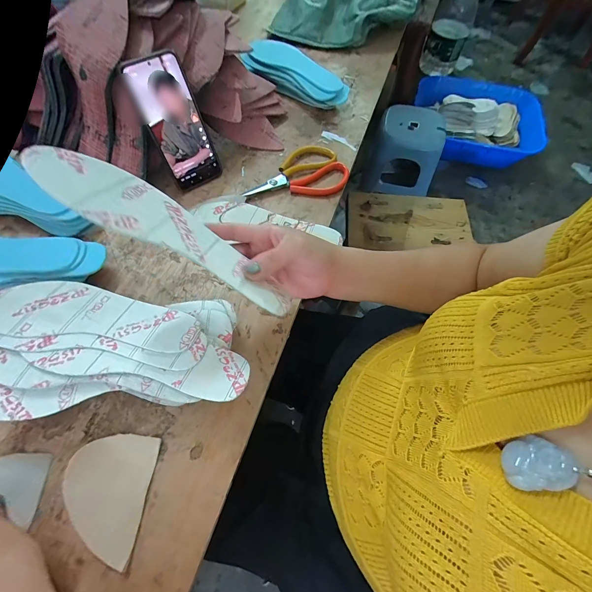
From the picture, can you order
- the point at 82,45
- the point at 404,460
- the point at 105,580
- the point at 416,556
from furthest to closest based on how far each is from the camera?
the point at 82,45 > the point at 105,580 > the point at 404,460 > the point at 416,556

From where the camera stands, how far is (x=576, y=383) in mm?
171

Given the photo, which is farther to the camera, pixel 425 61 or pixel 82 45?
pixel 425 61

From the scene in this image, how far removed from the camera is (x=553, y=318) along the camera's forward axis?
189mm

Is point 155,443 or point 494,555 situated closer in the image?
point 494,555

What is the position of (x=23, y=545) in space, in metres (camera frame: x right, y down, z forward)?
(-0.218, 0.200, 0.242)

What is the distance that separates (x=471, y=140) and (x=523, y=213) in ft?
1.408

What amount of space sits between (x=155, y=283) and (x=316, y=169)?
1.021ft

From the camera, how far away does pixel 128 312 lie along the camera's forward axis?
324 mm

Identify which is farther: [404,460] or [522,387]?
[404,460]

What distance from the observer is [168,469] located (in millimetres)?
303

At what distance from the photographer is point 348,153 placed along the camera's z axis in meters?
0.536

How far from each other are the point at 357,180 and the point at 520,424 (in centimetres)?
146.7

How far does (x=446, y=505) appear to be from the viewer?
18.1 centimetres

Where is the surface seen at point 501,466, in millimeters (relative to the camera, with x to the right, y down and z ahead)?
(124, 103, 182)

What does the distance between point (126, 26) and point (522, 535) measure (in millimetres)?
600

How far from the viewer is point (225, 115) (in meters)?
0.477

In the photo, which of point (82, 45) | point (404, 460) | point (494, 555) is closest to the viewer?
point (494, 555)

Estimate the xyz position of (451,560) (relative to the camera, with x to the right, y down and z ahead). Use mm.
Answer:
(86, 147, 167)

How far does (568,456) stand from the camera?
16.3 cm

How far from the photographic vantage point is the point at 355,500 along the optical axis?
0.949 feet

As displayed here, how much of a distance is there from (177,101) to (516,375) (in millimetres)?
487

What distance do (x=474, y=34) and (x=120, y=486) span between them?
2956mm
